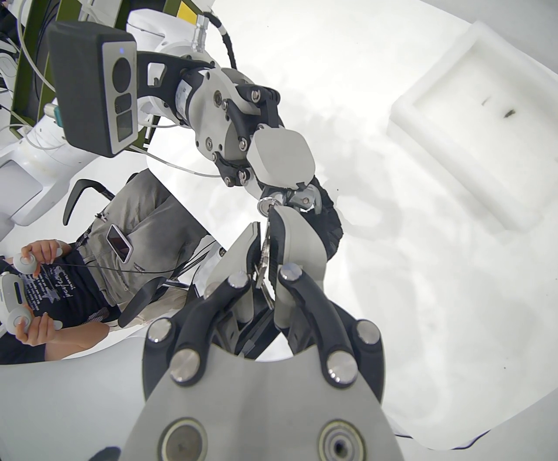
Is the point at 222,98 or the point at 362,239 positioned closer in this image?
the point at 222,98

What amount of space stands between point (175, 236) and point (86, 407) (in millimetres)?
554

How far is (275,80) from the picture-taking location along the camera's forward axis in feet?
1.372

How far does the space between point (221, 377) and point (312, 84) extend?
464mm

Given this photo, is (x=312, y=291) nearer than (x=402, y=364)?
Yes

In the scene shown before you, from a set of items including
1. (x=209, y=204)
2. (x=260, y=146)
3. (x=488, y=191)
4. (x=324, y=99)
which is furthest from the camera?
(x=209, y=204)

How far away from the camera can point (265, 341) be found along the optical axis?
0.818 metres

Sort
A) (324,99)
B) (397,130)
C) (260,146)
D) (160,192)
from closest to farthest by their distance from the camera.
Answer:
(260,146) < (397,130) < (324,99) < (160,192)

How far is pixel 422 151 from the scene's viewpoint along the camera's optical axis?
324mm

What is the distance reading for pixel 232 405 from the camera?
1.99 inches

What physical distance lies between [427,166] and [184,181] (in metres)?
0.540

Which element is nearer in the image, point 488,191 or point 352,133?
point 488,191

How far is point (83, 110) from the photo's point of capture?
11.1 cm

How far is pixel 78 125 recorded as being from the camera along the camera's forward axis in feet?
0.384

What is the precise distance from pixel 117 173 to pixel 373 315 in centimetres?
204.7

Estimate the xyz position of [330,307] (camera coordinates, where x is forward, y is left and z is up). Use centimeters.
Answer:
(7.2, -2.1, -3.0)

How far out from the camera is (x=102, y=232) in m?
0.787

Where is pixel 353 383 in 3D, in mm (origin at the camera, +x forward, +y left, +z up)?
(52, -22, -42)

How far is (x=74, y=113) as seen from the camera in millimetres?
113

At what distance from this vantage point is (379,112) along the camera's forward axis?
0.345 meters

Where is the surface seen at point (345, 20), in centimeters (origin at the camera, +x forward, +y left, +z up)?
(35.0, -14.0, 36.9)

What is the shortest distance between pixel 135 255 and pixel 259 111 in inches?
30.33

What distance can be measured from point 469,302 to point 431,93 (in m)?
0.333
